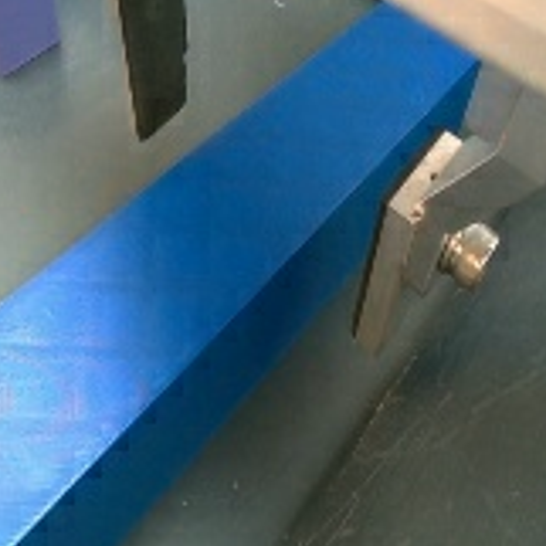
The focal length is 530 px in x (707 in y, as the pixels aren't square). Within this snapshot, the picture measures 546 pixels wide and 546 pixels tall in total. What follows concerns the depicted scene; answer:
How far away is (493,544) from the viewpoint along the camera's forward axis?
0.098 m

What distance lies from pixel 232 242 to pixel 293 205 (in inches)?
0.75

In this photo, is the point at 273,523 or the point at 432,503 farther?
the point at 273,523

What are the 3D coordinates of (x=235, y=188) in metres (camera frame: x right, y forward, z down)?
(-0.010, 0.138, -0.016)

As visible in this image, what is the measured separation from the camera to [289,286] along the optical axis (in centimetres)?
13.4

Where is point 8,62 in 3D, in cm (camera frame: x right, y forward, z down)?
(-10.6, 20.6, -6.3)

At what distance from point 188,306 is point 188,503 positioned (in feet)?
0.138

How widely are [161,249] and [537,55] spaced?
0.084 meters

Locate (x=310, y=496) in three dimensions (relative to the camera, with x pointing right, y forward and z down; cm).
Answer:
(1.0, 13.9, 4.4)

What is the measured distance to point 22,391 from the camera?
10.2 cm

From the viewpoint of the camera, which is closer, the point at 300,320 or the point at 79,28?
the point at 300,320

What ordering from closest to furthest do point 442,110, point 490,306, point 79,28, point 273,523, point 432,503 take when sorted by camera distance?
1. point 432,503
2. point 273,523
3. point 490,306
4. point 442,110
5. point 79,28

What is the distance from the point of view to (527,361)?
0.130 metres

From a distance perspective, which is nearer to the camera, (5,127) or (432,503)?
(432,503)

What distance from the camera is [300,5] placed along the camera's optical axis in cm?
26.1

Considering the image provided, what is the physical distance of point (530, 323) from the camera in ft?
0.457

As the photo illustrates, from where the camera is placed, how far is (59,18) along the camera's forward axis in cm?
23.2

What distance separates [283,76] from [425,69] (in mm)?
71

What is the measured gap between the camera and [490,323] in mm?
148

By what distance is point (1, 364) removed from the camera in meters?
0.104

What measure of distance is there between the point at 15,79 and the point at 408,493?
0.187m

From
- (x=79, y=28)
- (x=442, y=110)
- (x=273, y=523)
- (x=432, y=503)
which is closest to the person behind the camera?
(x=432, y=503)

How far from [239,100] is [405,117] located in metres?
0.079
